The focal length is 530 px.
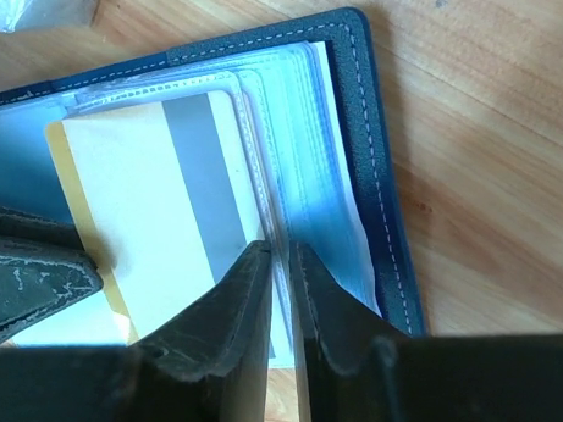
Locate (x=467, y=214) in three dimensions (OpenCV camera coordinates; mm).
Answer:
(46, 1, 129)

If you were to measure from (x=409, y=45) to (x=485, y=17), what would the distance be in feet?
0.057

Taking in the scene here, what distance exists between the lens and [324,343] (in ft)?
0.253

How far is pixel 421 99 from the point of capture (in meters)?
0.123

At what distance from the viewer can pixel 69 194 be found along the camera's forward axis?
6.11 inches

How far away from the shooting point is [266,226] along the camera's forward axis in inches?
5.66

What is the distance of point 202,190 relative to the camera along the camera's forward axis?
5.67 inches

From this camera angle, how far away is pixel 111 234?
0.511 feet

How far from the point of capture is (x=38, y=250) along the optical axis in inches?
5.70

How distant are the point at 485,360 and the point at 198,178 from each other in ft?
0.384

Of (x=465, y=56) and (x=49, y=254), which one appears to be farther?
(x=49, y=254)

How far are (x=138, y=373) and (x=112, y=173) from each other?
0.120 m

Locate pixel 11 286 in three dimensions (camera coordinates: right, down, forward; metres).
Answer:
(-0.074, 0.021, 0.145)

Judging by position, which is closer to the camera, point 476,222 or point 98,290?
point 476,222

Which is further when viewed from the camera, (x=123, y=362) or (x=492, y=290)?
(x=492, y=290)

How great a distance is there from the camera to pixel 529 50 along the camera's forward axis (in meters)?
0.109

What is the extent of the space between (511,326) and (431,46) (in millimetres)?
74
